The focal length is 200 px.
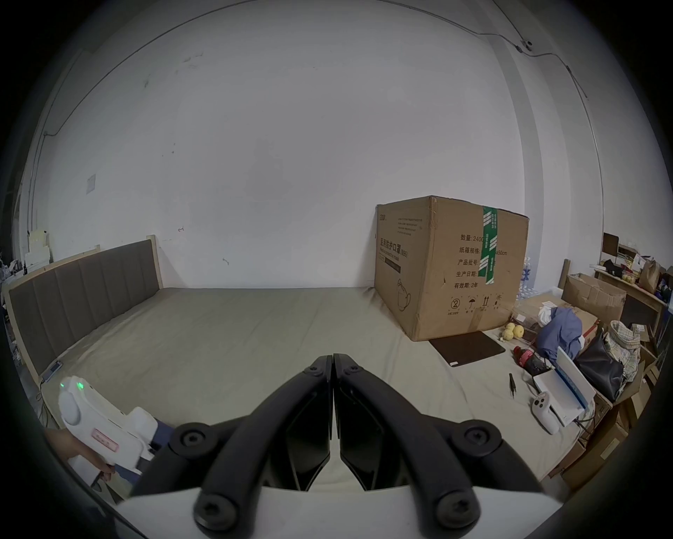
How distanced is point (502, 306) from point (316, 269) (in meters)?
1.000

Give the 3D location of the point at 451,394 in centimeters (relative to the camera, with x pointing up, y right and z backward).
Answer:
(-32.5, 29.9, -39.7)

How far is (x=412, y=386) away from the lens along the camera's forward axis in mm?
445

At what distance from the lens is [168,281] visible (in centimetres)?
110.8

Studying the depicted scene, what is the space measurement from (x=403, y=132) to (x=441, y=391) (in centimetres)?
128.9

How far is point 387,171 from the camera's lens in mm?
1055

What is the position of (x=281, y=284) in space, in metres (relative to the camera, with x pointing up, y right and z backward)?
(-0.093, -0.335, -1.187)

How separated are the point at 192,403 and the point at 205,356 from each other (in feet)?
0.674

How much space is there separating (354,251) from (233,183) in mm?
834

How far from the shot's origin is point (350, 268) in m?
1.199

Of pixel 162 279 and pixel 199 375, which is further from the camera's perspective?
pixel 162 279

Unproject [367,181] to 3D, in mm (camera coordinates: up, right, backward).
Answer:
(502, 178, -1068)

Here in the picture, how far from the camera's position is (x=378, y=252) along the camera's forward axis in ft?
3.750

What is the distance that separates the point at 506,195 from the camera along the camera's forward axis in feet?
3.683

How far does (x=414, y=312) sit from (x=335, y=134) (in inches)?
40.22

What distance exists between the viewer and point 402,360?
55.7 centimetres

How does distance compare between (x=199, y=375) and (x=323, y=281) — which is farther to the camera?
(x=323, y=281)

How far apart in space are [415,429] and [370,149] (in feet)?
4.043

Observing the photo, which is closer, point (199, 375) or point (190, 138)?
point (199, 375)

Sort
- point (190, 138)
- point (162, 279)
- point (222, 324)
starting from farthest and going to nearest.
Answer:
point (162, 279)
point (190, 138)
point (222, 324)

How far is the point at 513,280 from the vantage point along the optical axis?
0.625 metres

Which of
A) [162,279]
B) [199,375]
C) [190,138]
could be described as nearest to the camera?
[199,375]

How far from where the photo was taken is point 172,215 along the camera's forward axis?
100.7 centimetres
